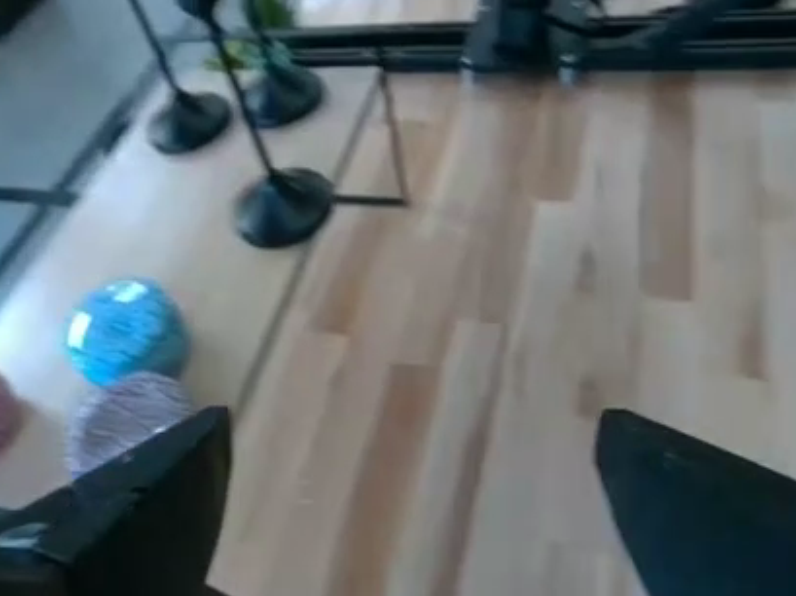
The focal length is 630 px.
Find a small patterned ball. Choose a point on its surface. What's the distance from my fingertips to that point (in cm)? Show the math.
Where the fingertips would meet: at (415, 447), depth ≈ 11.0 cm
Small patterned ball: at (125, 330), depth ≈ 33.0 cm
Ahead = object depth - fingertip depth = 33.0 - 11.0 = 22.0 cm
Right of the fingertips ≈ -13.1 cm
Down from the fingertips ≈ -2.2 cm
Straight-line distance = √(ahead² + right² + down²) = √(22.0² + (-13.1)² + (-2.2)²) = 25.7 cm
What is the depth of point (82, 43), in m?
2.94
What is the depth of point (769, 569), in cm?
6.8
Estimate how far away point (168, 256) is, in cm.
42.0
